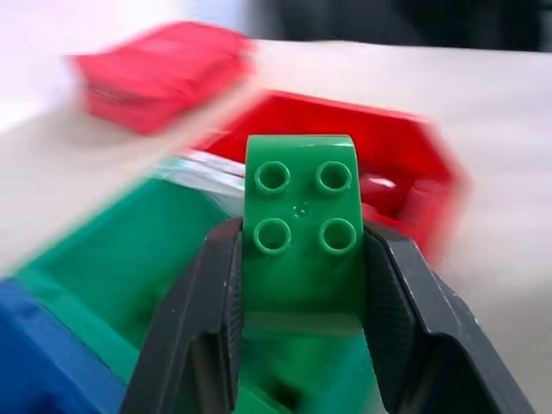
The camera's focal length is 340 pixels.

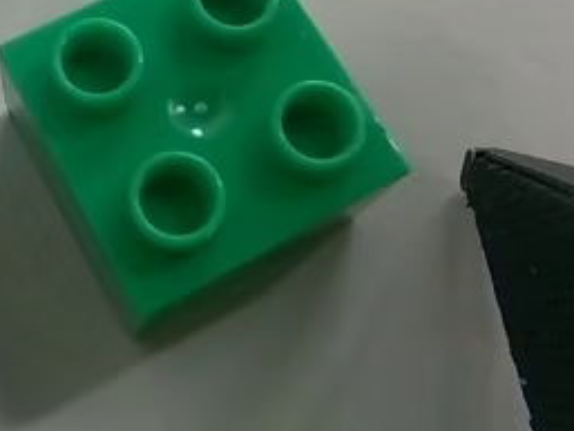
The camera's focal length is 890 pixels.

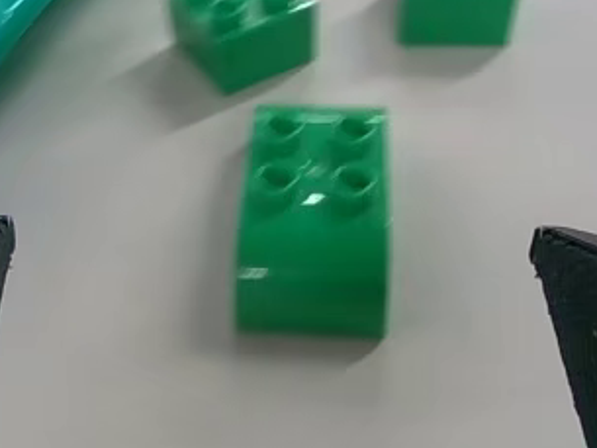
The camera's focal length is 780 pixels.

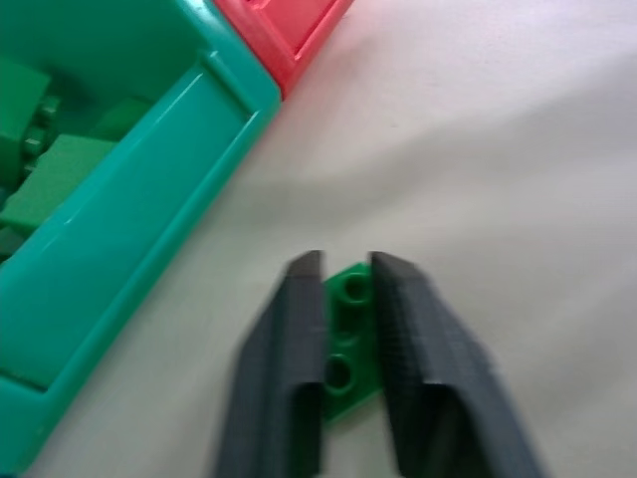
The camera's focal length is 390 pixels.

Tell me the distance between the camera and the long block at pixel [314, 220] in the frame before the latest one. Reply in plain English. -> The depth at the long block at pixel [314, 220] in the frame before the latest one is 6.2 inches.
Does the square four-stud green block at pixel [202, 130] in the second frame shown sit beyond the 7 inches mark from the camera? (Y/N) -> N.
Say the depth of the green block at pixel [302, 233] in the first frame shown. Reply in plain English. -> The green block at pixel [302, 233] in the first frame shown is at a depth of 3.3 inches.
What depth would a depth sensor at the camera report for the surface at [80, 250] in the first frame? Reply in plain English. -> The distance between the lens and the surface at [80, 250] in the first frame is 7.4 inches.
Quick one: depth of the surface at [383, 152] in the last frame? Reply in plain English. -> The photo places the surface at [383, 152] in the last frame at a depth of 5.3 inches.
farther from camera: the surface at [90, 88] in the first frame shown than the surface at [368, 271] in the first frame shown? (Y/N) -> Y.
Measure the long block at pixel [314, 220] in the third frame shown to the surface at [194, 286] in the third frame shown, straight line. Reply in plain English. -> The 3D distance between the long block at pixel [314, 220] in the third frame shown and the surface at [194, 286] in the third frame shown comes to 1.4 inches.
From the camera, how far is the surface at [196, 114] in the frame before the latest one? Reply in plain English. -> Seen from the camera, the surface at [196, 114] in the frame before the latest one lies at a depth of 8.5 inches.
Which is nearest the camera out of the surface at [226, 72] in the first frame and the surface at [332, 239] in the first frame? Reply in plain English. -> The surface at [226, 72] in the first frame and the surface at [332, 239] in the first frame differ in depth, and the closer of them is the surface at [332, 239] in the first frame.
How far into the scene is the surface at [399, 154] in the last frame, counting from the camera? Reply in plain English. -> Relative to the camera, the surface at [399, 154] in the last frame sits at a depth of 5.3 inches.
